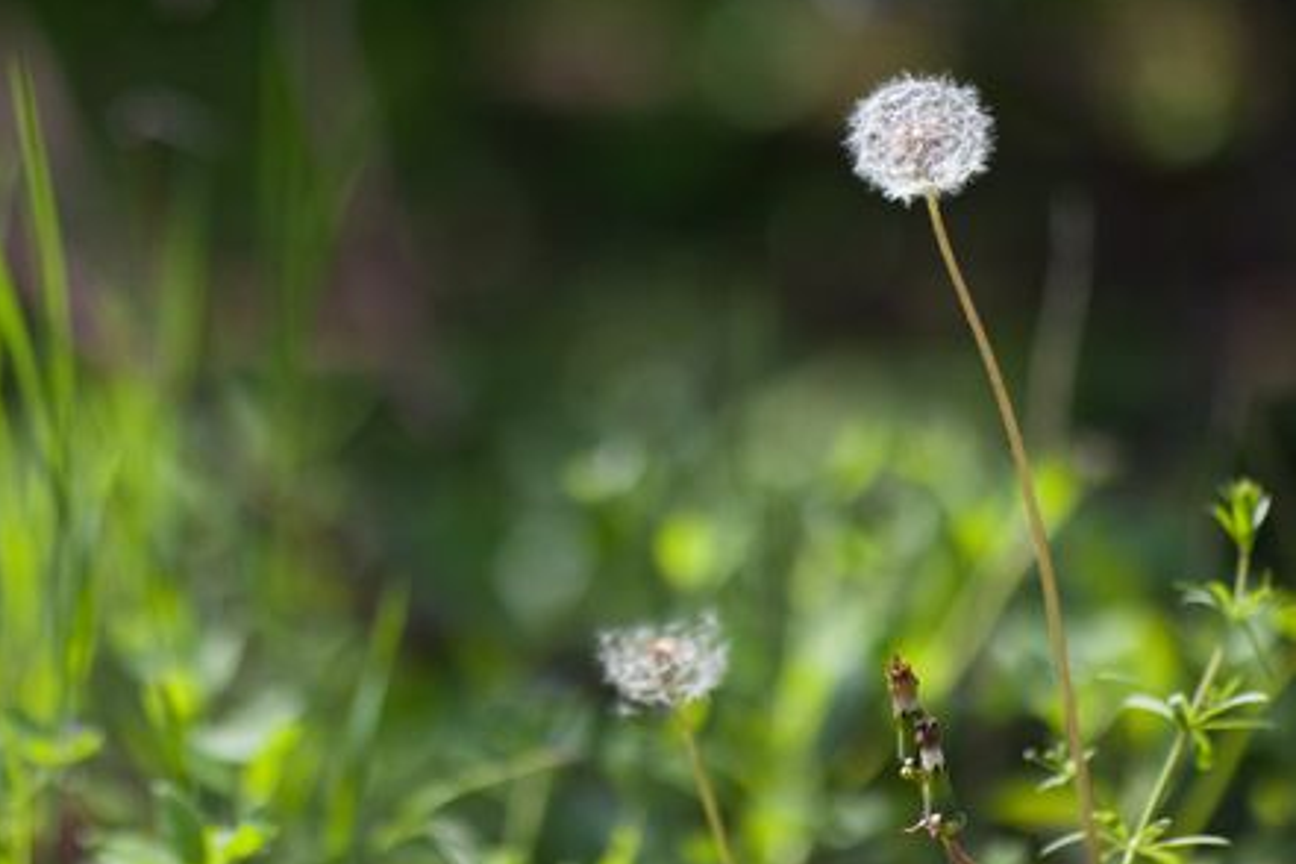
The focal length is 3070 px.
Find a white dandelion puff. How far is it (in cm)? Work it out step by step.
Position in the image: (918, 136)
Endpoints: (847, 145), (991, 127)
Span in the image = sqrt((991 - 847)**2 + (145 - 127)**2) = 145 px
Actual span ~ 3.9 cm
Depth = focal length * actual span / span in the image = 3070 * 3.9 / 145 = 82.6 cm
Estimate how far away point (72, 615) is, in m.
0.998
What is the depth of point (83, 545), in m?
1.017
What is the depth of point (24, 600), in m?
1.085
